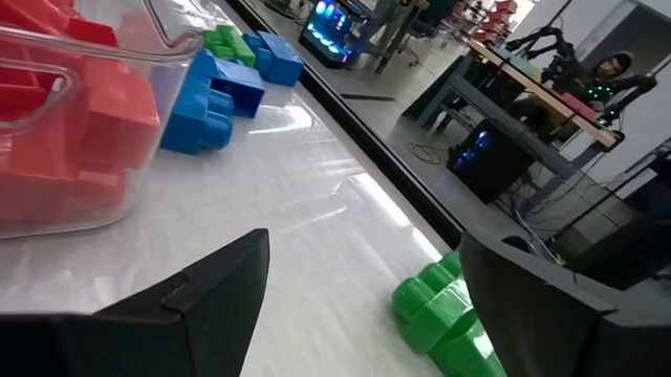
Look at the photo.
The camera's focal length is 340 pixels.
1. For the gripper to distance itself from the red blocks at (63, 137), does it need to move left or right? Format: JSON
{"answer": "right"}
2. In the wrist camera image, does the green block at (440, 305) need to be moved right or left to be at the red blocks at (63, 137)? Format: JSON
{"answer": "left"}
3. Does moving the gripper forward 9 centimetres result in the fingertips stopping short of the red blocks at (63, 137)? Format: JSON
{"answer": false}
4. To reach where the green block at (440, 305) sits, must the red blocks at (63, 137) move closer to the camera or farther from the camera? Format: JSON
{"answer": "farther"}
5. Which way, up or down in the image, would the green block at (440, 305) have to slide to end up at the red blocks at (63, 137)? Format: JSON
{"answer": "up"}
